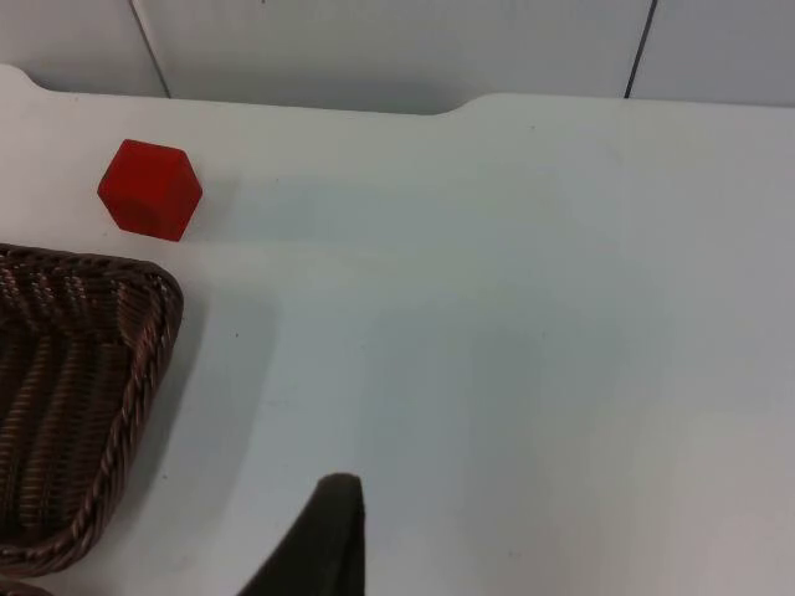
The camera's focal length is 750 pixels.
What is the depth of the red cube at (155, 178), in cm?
57.1
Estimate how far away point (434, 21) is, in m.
0.580
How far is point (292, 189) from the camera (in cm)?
59.1
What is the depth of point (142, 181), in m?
0.539
